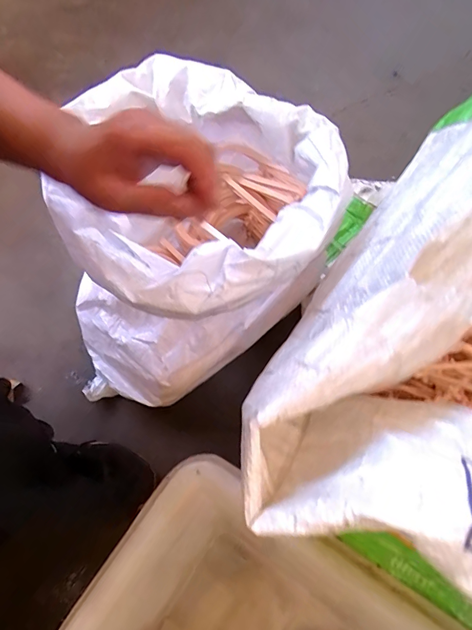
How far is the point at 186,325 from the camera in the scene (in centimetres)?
50.2

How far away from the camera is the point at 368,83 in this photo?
913 mm

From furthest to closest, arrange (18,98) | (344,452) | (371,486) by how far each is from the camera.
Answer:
1. (18,98)
2. (344,452)
3. (371,486)

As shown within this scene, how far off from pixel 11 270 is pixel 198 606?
0.723 meters

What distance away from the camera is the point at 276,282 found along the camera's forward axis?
393mm

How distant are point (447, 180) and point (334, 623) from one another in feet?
1.745

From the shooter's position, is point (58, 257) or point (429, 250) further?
point (58, 257)

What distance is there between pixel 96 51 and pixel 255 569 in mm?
1521

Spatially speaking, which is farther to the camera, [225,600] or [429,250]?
[225,600]

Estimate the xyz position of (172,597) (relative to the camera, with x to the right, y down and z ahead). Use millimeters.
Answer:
(-77, 345, 477)

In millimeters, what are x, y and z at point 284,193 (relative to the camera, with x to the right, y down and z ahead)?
(76, -188, 604)

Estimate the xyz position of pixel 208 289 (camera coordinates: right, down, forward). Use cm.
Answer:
(-2.7, -2.5, 38.8)

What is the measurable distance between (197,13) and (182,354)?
1.355 metres

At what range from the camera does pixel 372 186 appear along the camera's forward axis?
30.91 inches

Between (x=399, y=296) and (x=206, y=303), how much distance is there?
0.582 feet

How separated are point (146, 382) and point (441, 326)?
414 millimetres

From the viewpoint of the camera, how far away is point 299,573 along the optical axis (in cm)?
50.7

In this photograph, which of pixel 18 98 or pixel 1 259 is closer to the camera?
pixel 18 98

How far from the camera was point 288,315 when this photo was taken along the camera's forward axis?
68.7 cm

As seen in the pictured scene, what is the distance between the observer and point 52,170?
0.306 meters

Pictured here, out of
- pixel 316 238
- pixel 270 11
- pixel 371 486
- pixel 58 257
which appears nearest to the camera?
pixel 371 486

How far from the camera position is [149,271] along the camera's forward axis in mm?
399

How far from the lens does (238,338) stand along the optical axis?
21.16 inches
